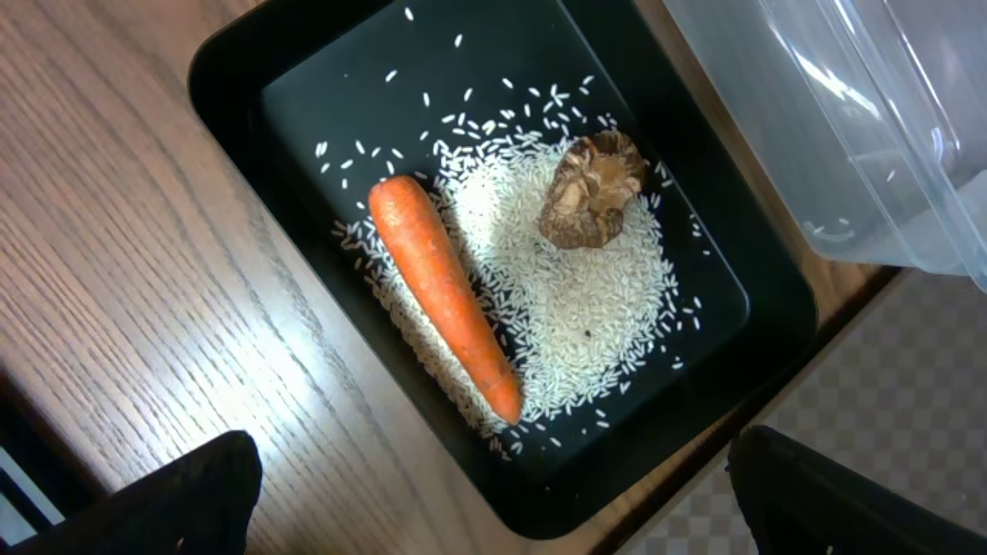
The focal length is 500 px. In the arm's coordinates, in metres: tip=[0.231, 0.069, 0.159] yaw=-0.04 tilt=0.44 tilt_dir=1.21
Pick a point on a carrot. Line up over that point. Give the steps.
Carrot: pixel (403, 210)
Where the gripper would land: (451, 335)
Offset right in the image ≈ -0.023 m
Offset up in the image ≈ 0.059 m
Image right, in the arm's axes = (cos(yaw), sin(yaw)) = (cos(-0.04), sin(-0.04)) = (0.999, -0.040)
Image up, in the arm's axes = (-sin(yaw), cos(yaw)) = (0.040, 0.999)
Move = offset right × image right + offset up × image up = -0.023 × (0.999, -0.040) + 0.059 × (0.040, 0.999) = (-0.021, 0.060) m
Target = tip + move = (0.231, 0.069) + (-0.021, 0.060) = (0.210, 0.129) m
Distance to move = √((-0.021)² + 0.060²) = 0.064 m
Lined up already (within 0.02 m)? 0.064 ≥ 0.02, so no
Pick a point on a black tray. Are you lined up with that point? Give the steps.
Black tray: pixel (289, 90)
Where the gripper would land: (451, 335)
Offset right in the image ≈ -0.080 m
Offset up in the image ≈ 0.120 m
Image right, in the arm's axes = (cos(yaw), sin(yaw)) = (cos(-0.04), sin(-0.04)) = (0.999, -0.040)
Image up, in the arm's axes = (-sin(yaw), cos(yaw)) = (0.040, 0.999)
Move = offset right × image right + offset up × image up = -0.080 × (0.999, -0.040) + 0.120 × (0.040, 0.999) = (-0.075, 0.123) m
Target = tip + move = (0.231, 0.069) + (-0.075, 0.123) = (0.156, 0.192) m
Distance to move = √((-0.075)² + 0.123²) = 0.144 m
Lined up (within 0.02 m)? 0.144 ≥ 0.02, so no
